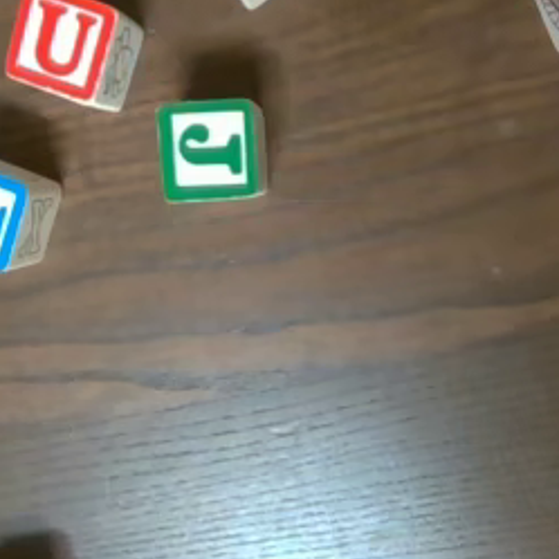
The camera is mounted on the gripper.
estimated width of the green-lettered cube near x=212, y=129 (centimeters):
3.3
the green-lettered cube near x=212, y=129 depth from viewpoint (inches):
8.9
